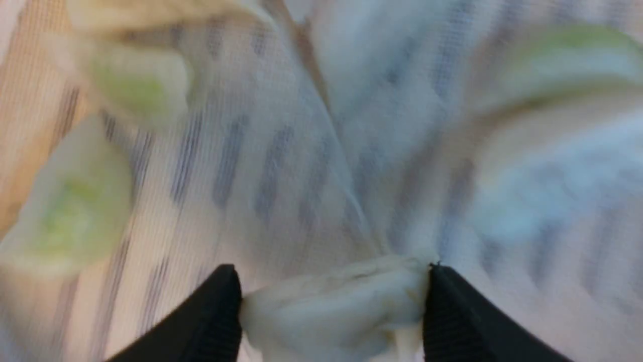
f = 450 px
Depth reading at the spot at pixel 134,109?
A. 19.6 cm B. 13.4 cm
B.
Depth reading at the spot at pixel 120,232?
A. 6.8 cm B. 13.9 cm C. 3.4 cm
B.
Depth reading at the spot at pixel 335,234?
A. 23.2 cm B. 14.0 cm
B.
Depth reading at the spot at pixel 442,101?
A. 19.4 cm B. 38.5 cm C. 27.3 cm D. 13.8 cm
D.
Depth reading at the spot at pixel 182,313?
A. 15.6 cm B. 9.1 cm
B.
Depth reading at the spot at pixel 230,217?
A. 9.5 cm B. 4.6 cm C. 6.6 cm D. 13.8 cm
D.
what is distance between the spot at pixel 134,109 and the spot at pixel 335,234
A. 3.5 cm B. 29.1 cm C. 7.0 cm D. 14.3 cm
C.
Is the separation between the spot at pixel 149,315 and the camera under 30 cm?
A. Yes B. No
A.
